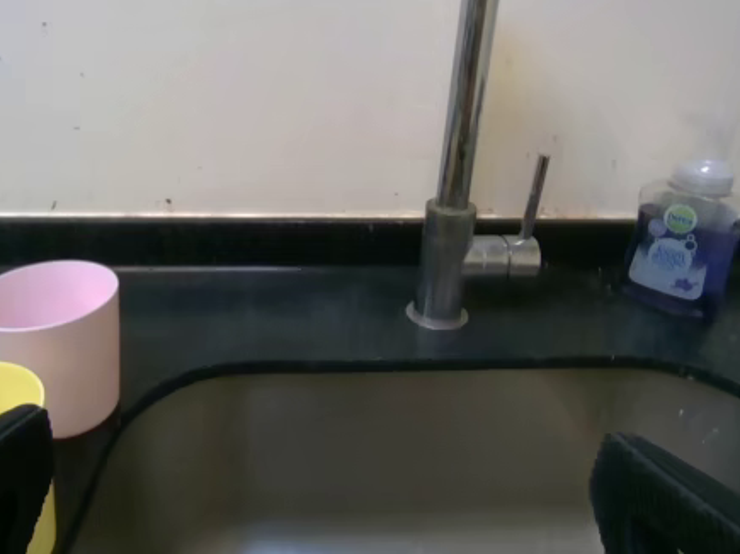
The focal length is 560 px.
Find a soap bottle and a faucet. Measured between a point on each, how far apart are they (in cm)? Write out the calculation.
Soap bottle: at (693, 223), depth ≈ 42.9 cm
Faucet: at (458, 255), depth ≈ 40.6 cm
Gap in the image plane ≈ 19.0 cm
Depth gap = 42.9 - 40.6 = 2.3 cm
Total distance = √(gap in the image plane² + depth gap²) = √(19.0² + 2.3²) = 19.1 cm
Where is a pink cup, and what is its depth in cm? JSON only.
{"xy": [16, 306], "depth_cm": 31.8}
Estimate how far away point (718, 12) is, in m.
0.444
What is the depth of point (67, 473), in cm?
29.3
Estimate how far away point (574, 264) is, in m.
0.515
